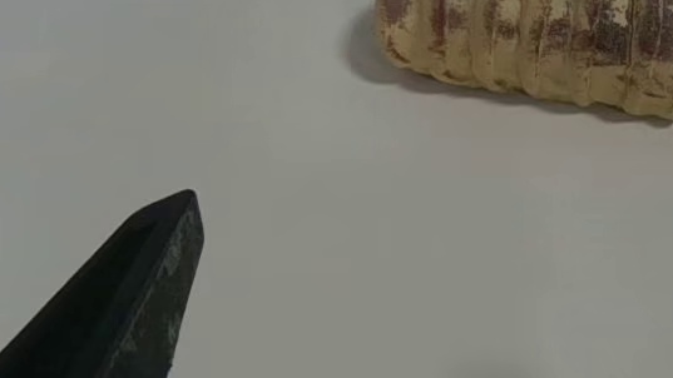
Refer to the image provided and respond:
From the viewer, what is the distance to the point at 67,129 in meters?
0.289

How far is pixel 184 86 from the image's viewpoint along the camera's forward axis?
0.300m

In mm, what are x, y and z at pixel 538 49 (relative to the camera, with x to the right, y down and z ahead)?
(64, -44, 252)

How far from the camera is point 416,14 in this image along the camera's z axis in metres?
0.266

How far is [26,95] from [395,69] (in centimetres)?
13.3

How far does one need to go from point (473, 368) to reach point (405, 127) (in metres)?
0.097

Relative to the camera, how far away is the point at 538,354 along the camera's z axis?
0.198 m

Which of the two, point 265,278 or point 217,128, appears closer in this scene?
point 265,278

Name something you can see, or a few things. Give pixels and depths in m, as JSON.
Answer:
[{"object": "striped bread", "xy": [600, 25], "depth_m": 0.242}]

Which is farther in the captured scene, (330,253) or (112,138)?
(112,138)

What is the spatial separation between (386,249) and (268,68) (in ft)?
0.336

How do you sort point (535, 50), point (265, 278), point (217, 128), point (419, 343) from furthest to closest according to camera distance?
1. point (217, 128)
2. point (535, 50)
3. point (265, 278)
4. point (419, 343)

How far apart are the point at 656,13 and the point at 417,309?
11.5 centimetres

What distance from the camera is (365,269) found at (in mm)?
226

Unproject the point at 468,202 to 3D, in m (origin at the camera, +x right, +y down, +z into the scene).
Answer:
(0.040, 0.004, 0.240)

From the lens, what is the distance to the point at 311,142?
0.884 feet

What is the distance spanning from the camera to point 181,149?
274 millimetres

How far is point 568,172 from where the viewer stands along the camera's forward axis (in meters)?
0.245
